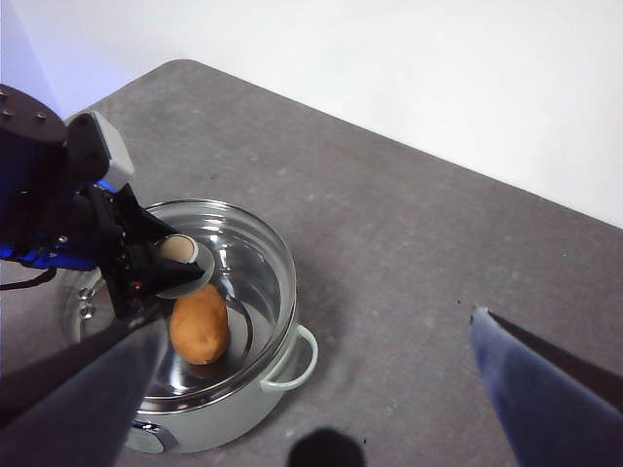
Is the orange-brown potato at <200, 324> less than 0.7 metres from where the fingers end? yes
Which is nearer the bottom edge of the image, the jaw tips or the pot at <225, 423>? the pot at <225, 423>
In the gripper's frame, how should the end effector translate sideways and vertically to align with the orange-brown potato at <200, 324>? 0.128 metres left / 0.193 metres down
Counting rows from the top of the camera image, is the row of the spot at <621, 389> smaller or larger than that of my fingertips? larger
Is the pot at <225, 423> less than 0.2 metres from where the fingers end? no
